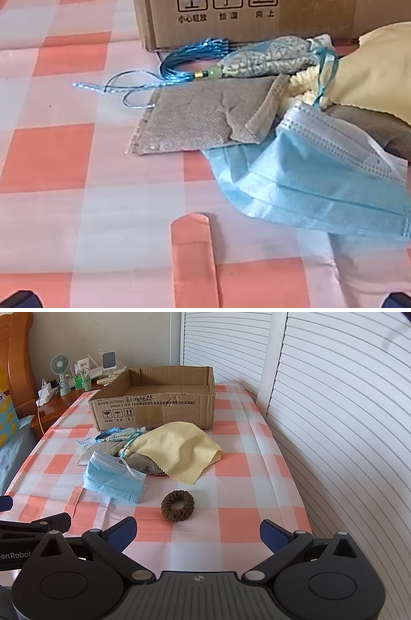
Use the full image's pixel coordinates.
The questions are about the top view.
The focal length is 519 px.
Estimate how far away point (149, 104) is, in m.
0.321
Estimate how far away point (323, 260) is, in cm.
24.0
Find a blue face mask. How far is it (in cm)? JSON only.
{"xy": [309, 181], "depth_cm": 22.8}
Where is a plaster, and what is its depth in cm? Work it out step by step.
Location: (195, 281)
Endpoints: (172, 274), (216, 272)
Apparent span = √((216 − 172)² + (274 − 272)²) = 44 px
True span ≈ 2.1 cm
Distance = focal length × true span / apparent span = 519 × 2.1 / 44 = 24.8 cm
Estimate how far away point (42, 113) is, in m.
0.331
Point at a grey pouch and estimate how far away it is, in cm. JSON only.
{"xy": [198, 122], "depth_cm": 29.0}
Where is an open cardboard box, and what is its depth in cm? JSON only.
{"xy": [302, 1], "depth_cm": 34.0}
